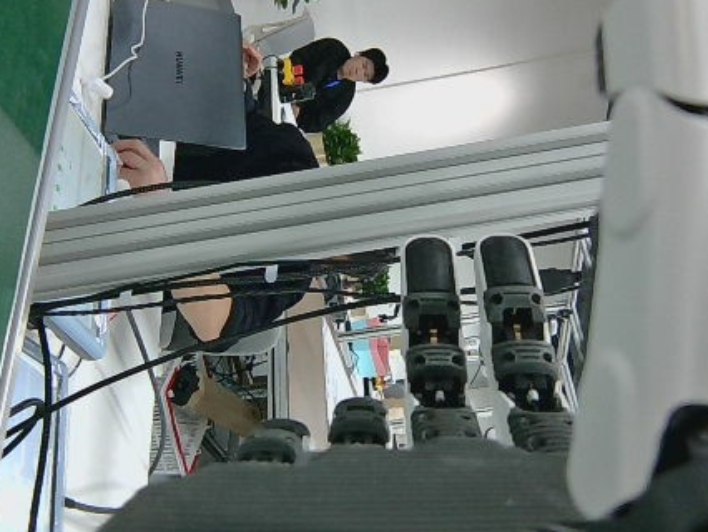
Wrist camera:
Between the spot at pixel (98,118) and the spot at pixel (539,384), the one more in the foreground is the spot at pixel (539,384).
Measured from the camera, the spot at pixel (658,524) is 3.0 inches away.
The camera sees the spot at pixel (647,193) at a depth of 3.1 inches.
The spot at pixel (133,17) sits 52.9 inches from the camera.
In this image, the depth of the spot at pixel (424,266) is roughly 9.5 inches.
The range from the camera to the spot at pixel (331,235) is 21.3 inches.
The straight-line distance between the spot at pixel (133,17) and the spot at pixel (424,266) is 49.4 inches.
